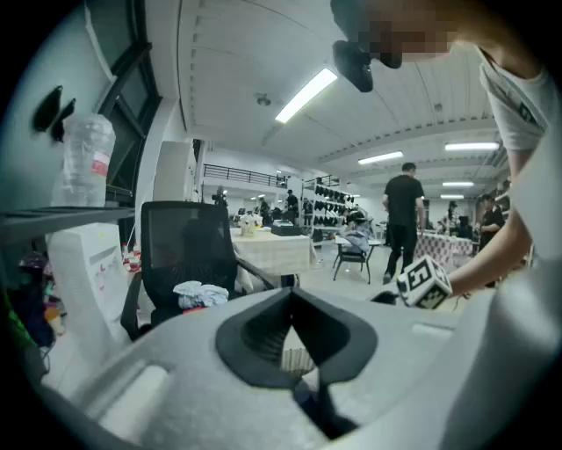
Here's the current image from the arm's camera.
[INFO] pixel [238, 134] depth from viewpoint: 278 cm
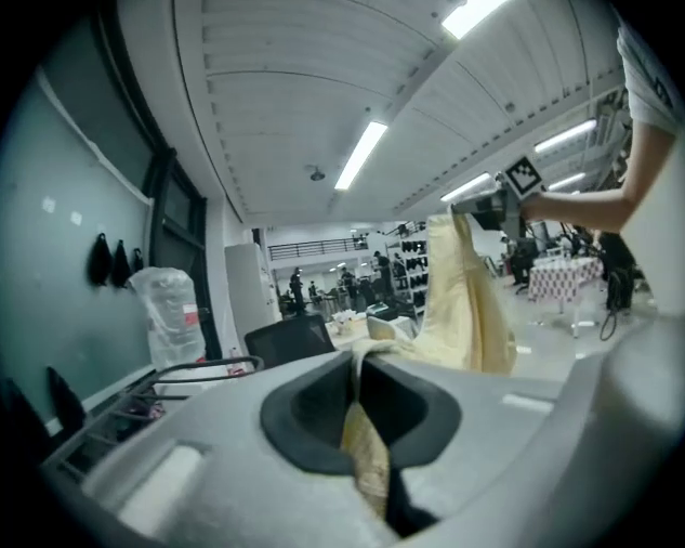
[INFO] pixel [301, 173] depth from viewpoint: 224 cm
